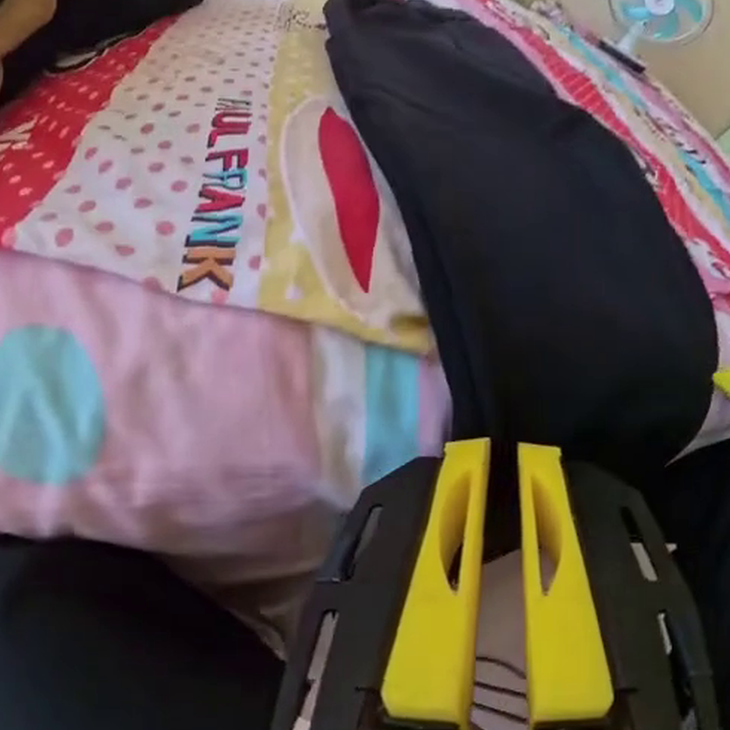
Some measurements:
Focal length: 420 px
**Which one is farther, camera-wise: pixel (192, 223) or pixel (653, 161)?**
Pixel (653, 161)

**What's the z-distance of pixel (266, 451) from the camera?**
0.194 m

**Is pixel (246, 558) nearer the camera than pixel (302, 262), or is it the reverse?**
Pixel (302, 262)

